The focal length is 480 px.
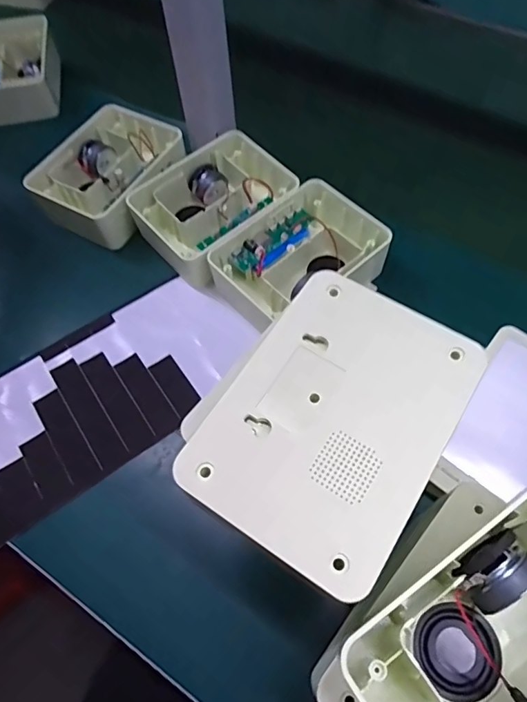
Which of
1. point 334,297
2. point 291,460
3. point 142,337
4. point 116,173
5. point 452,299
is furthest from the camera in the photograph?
point 452,299

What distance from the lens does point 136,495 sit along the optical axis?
1.296ft

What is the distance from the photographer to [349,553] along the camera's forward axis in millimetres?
204

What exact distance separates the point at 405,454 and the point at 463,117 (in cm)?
52.4

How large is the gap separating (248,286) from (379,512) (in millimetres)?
301

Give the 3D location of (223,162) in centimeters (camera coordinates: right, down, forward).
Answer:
(-4.1, -19.5, 50.5)

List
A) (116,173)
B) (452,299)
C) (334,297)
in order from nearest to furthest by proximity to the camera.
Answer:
(334,297), (116,173), (452,299)

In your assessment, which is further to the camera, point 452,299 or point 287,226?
point 452,299

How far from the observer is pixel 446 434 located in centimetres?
22.3

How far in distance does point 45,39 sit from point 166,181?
1.027 feet

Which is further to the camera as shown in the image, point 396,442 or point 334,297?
point 334,297

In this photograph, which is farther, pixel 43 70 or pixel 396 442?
pixel 43 70

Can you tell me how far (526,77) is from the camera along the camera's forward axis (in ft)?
1.885

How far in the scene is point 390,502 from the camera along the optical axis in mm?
212

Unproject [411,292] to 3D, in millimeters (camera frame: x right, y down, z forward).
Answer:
(200, -79, 648)

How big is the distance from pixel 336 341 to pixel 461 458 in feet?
0.540

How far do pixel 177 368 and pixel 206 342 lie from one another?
37mm

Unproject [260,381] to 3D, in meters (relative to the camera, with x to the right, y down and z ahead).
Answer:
(-0.002, 0.015, 0.238)

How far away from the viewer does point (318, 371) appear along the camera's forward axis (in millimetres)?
242

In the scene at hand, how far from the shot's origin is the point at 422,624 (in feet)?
0.750

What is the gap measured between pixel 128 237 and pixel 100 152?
0.104 meters

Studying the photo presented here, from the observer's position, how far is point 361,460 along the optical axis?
0.725 ft

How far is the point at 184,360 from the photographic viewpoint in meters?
0.446
